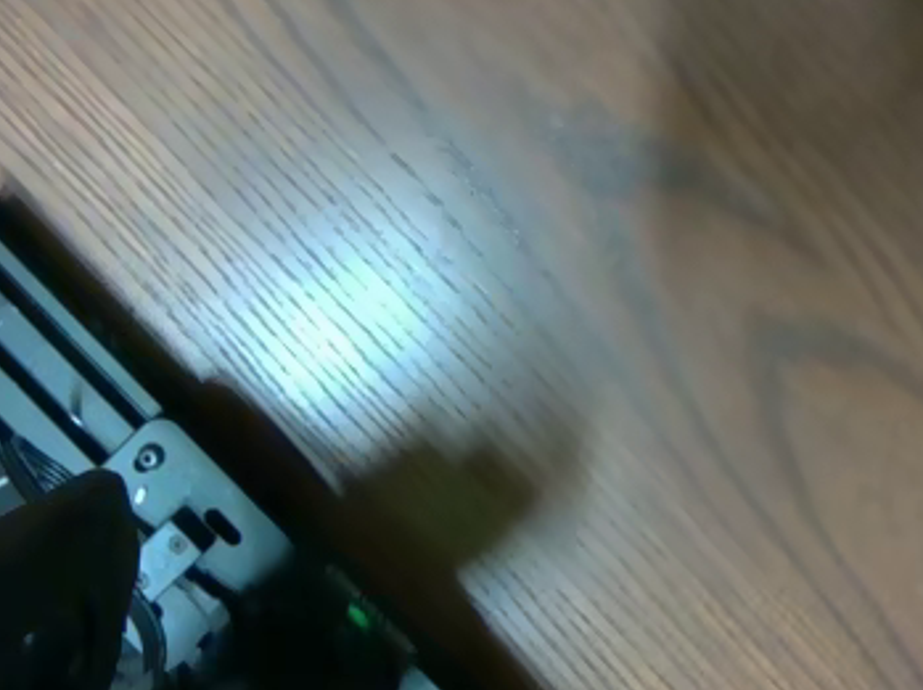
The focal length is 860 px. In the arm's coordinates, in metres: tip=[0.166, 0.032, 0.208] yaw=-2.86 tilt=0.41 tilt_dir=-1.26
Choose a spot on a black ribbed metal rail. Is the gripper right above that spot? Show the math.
Black ribbed metal rail: pixel (35, 352)
Going straight down, the gripper lands at: (546, 282)
Error right in the picture ≈ -0.186 m
Error up in the picture ≈ -0.026 m
Picture right, in the arm's axes = (cos(yaw), sin(yaw)) = (cos(-2.86), sin(-2.86)) = (-0.961, -0.278)
Picture up, in the arm's axes = (-sin(yaw), cos(yaw)) = (0.278, -0.961)
Move = error right × picture right + error up × picture up = -0.186 × (-0.961, -0.278) + (-0.026) × (0.278, -0.961) = (0.172, 0.077) m
Target = tip + move = (0.166, 0.032) + (0.172, 0.077) = (0.338, 0.109) m
Distance to move = √(0.172² + 0.077²) = 0.188 m
Lined up (within 0.02 m)? 0.188 ≥ 0.02, so no
